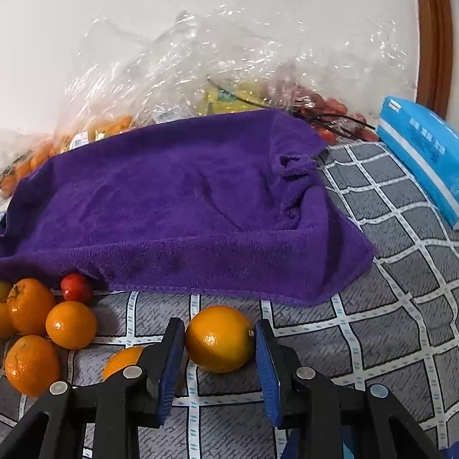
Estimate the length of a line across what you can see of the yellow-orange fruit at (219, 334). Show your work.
Physical span ≈ 3.4 cm
Edge pixels: (219, 305), (219, 374)
Span in pixels = 374 - 305 = 69 px
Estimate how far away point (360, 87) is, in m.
0.26
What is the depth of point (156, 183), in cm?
23.5
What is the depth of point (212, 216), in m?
0.19
